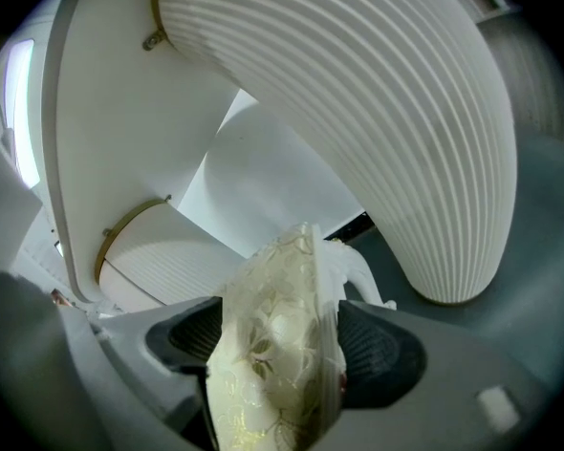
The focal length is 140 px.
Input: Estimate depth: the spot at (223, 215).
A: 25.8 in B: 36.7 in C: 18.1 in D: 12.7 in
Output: A: 25.8 in
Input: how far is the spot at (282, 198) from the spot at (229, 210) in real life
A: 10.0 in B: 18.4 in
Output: A: 10.0 in
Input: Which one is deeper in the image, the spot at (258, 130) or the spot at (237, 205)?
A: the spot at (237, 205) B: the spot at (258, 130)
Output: A: the spot at (237, 205)
